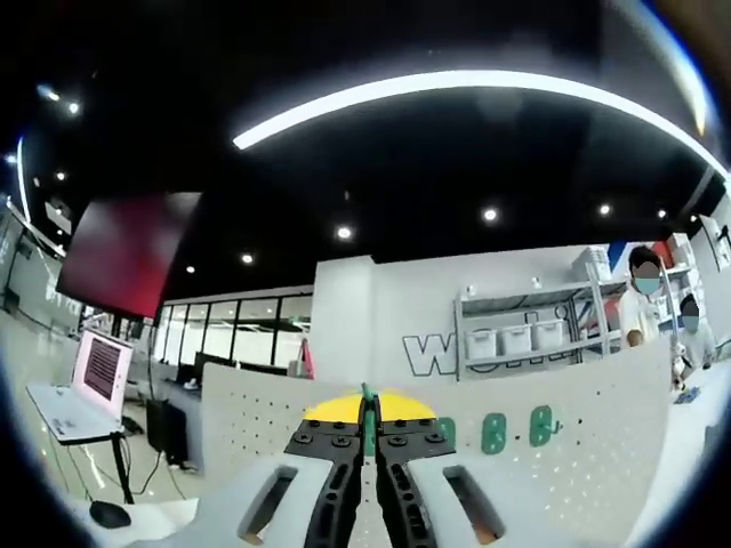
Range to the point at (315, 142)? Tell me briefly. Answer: The range from the camera to the point at (315, 142) is 6.5 feet.
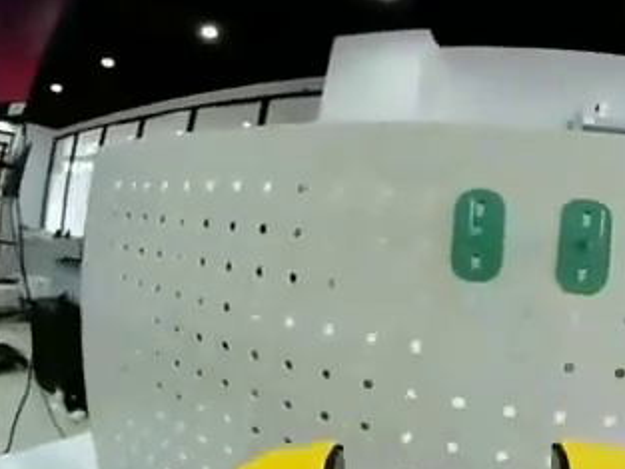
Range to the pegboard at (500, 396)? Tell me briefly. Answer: The range from the camera to the pegboard at (500, 396) is 0.6 feet.
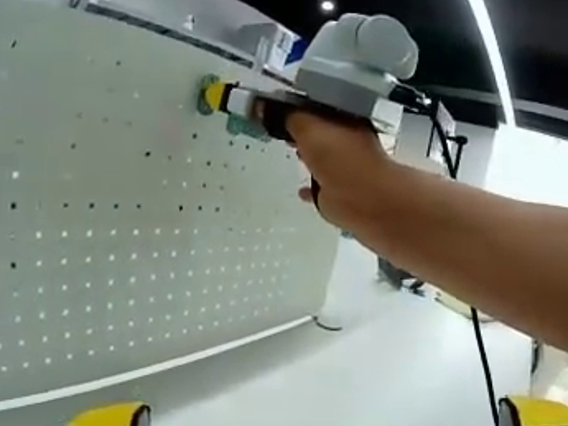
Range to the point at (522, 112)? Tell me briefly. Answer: The range from the camera to the point at (522, 112) is 14.7 feet.
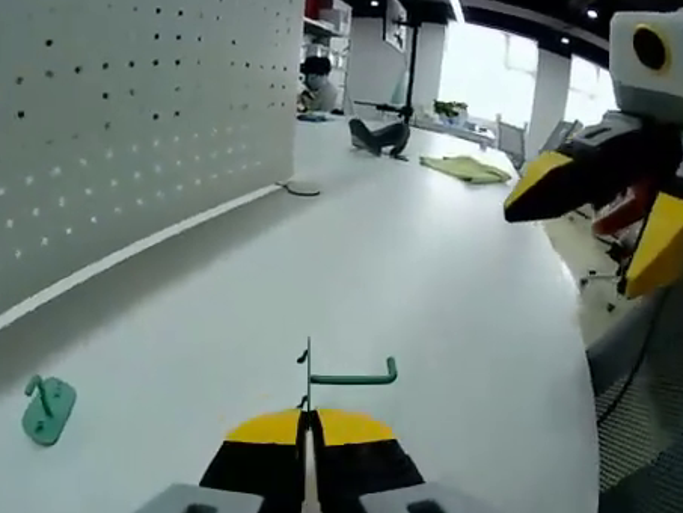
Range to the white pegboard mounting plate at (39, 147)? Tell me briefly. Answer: The range from the camera to the white pegboard mounting plate at (39, 147) is 0.5 feet.
